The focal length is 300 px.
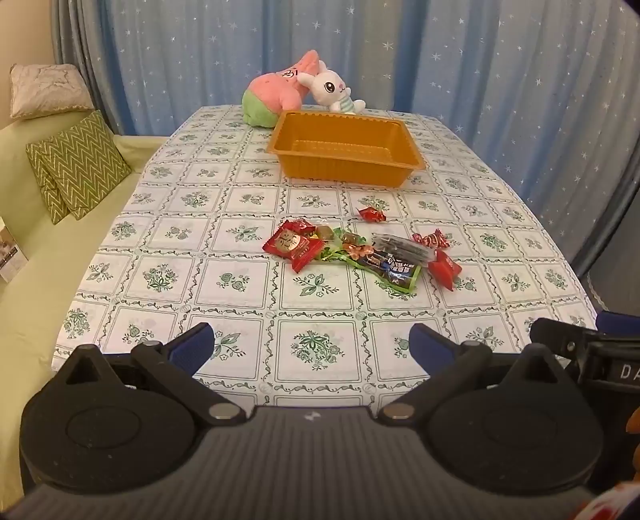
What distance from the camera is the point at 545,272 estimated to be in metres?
0.383

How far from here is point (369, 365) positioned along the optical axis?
11.13 inches

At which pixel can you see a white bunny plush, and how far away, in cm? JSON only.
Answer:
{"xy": [332, 90], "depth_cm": 65.3}

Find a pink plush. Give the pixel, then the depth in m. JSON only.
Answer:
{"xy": [276, 94], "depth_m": 0.618}

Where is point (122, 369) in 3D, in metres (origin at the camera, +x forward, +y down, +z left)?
(0.081, 0.039, 0.065)

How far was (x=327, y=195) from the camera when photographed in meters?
0.492

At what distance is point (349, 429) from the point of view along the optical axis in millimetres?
56

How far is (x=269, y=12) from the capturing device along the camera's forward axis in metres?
0.802

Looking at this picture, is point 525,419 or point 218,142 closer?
point 525,419

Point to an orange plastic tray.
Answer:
[344,150]

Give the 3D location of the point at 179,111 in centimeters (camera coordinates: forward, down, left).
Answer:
(109.9, -61.5, 57.8)

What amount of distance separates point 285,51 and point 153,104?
2.179ft

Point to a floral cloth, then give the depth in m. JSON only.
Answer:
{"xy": [240, 280], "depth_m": 0.354}

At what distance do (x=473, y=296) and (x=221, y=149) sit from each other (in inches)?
21.87

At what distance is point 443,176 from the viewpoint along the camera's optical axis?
57.2 cm

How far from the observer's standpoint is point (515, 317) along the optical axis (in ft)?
1.064

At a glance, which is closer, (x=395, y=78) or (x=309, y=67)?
(x=309, y=67)

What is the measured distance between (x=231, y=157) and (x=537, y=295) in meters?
0.604

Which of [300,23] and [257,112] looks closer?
[257,112]

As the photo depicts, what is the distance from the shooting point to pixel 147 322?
299mm

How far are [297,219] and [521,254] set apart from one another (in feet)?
1.235
